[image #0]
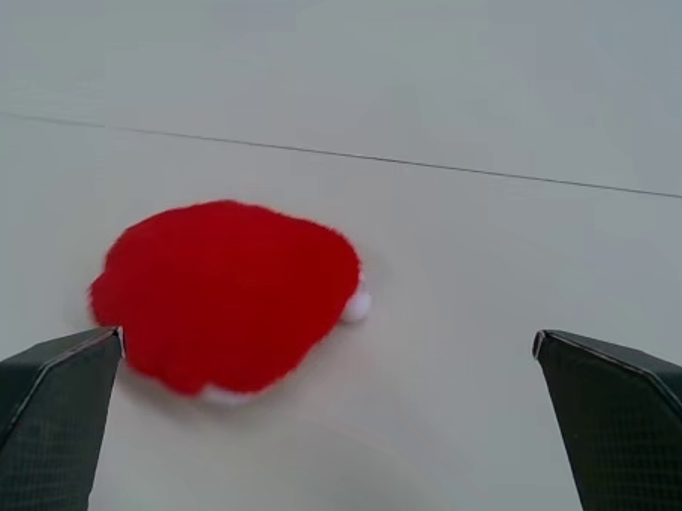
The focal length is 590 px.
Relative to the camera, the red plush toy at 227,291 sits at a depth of 0.17 m.
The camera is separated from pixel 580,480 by 0.09 m.
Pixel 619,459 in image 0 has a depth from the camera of 0.08 m.
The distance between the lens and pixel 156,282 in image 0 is 0.17 m.
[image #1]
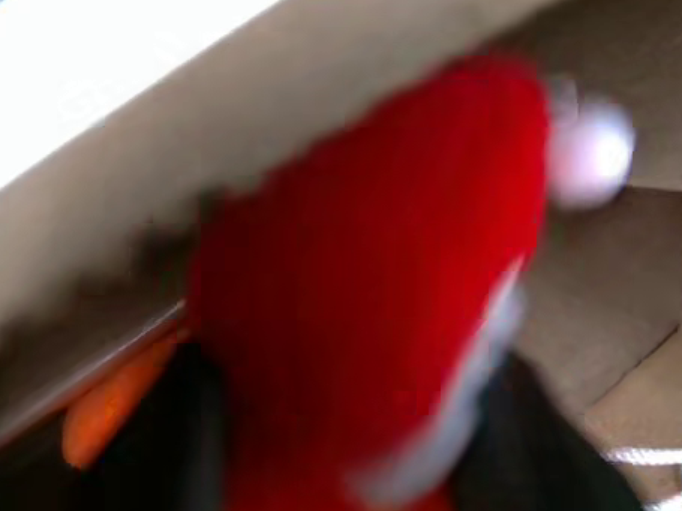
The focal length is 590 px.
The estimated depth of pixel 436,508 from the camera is 0.07 m.
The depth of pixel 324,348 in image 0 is 0.19 m.
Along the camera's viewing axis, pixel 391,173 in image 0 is 0.25 m out.
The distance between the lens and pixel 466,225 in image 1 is 0.07 m.
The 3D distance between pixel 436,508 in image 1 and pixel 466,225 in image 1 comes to 0.04 m.
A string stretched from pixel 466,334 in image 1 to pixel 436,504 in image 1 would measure 0.03 m.
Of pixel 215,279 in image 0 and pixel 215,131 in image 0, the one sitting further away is pixel 215,131 in image 0.
